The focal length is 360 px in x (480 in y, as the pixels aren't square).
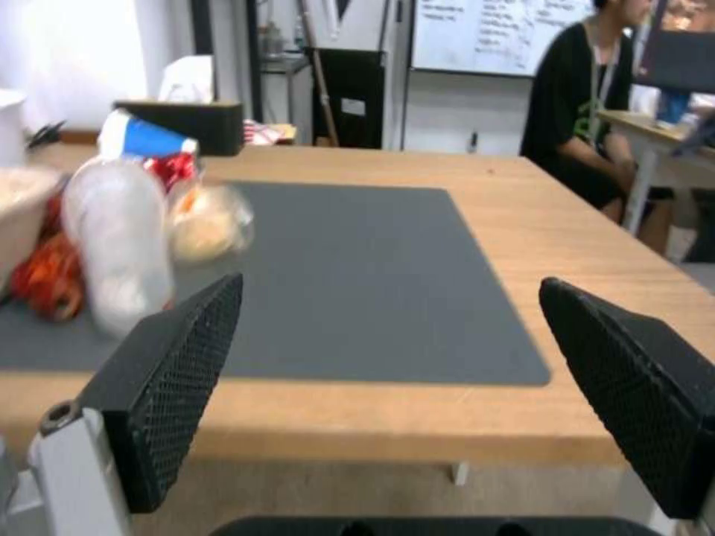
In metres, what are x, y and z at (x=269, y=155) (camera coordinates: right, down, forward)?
(-0.195, -0.181, 0.773)

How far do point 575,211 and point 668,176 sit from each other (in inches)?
36.49

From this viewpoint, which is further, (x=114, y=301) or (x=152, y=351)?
(x=114, y=301)

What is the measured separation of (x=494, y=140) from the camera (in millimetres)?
2995

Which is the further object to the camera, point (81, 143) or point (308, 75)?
point (308, 75)

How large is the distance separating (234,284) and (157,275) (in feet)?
0.74

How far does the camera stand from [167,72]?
754 millimetres

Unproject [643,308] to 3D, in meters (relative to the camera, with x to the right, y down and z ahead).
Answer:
(0.287, 0.031, 0.359)

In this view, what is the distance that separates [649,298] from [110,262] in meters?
0.51

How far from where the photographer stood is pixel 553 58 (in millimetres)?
1657

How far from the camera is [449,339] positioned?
31.4 centimetres

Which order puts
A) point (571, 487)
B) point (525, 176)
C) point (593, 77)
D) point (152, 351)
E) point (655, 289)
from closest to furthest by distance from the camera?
point (152, 351)
point (655, 289)
point (525, 176)
point (571, 487)
point (593, 77)

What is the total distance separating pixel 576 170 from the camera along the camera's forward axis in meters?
1.64

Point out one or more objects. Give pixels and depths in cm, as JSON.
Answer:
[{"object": "dark grey mat", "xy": [358, 275], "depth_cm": 39.5}]

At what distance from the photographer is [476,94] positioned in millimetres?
2858

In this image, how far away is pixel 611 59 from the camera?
1573 mm

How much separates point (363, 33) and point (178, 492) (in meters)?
2.45

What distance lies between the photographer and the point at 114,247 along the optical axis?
0.946 ft
